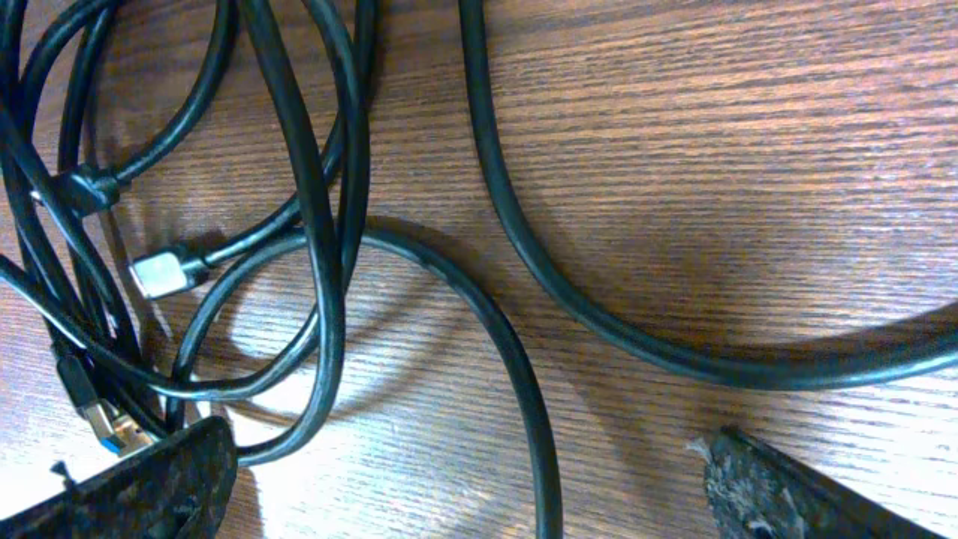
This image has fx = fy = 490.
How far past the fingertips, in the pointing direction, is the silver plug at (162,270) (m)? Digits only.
0.069
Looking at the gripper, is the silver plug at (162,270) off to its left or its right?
left
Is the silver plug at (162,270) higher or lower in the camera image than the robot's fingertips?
higher
